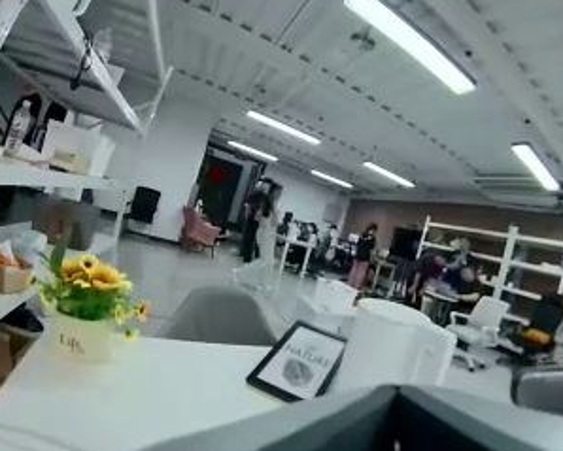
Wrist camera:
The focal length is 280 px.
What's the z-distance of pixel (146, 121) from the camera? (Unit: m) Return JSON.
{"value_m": 2.26}

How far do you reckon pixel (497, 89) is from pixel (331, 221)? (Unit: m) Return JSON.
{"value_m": 3.81}

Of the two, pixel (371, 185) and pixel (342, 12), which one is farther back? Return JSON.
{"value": "pixel (371, 185)"}

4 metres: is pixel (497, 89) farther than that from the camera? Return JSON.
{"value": false}

